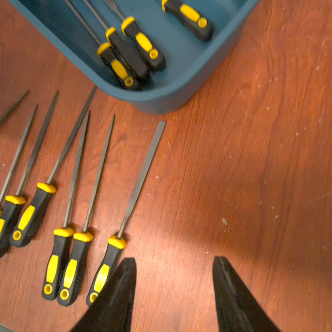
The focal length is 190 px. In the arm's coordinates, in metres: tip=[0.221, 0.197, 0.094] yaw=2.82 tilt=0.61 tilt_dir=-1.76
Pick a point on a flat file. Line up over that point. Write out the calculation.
Flat file: pixel (144, 171)
Where the gripper would land: (188, 233)
Error right in the picture: about -0.044 m
Error up in the picture: about 0.056 m
Picture right, in the arm's axes = (cos(yaw), sin(yaw)) = (cos(2.82), sin(2.82)) = (-0.949, 0.316)
Picture up, in the arm's axes = (-sin(yaw), cos(yaw)) = (-0.316, -0.949)
Move = error right * picture right + error up * picture up = -0.044 * (-0.949, 0.316) + 0.056 * (-0.316, -0.949) = (0.024, -0.067) m
Target = tip + move = (0.221, 0.197) + (0.024, -0.067) = (0.245, 0.130) m
Distance to move = sqrt(0.024^2 + (-0.067)^2) = 0.071 m
Lined up before the move (within 0.02 m)? 0.071 >= 0.02, so no
